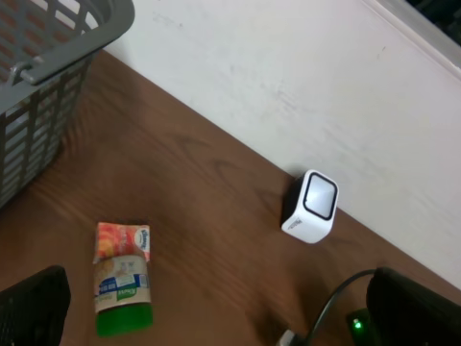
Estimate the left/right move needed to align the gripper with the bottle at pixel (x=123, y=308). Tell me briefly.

Around 10.8cm left.

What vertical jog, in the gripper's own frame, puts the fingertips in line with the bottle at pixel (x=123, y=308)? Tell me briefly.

Moving 22.6cm down aligns it.

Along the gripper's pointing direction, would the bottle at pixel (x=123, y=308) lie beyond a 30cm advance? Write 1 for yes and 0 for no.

0

